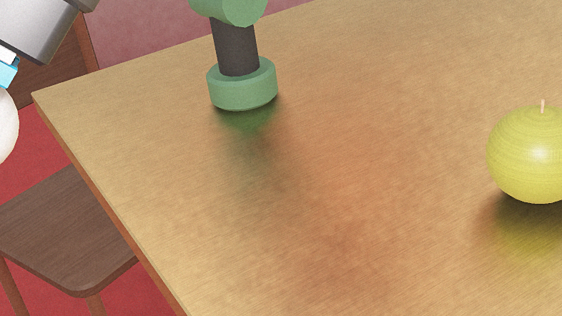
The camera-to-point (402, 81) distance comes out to 28.3 in.
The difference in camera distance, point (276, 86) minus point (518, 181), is 9.5 in.
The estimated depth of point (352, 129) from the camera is 25.3 in.
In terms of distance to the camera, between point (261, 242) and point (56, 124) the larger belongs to point (56, 124).
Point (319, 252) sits 19.4 in from the camera.
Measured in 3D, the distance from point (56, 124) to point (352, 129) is 13.2 in.
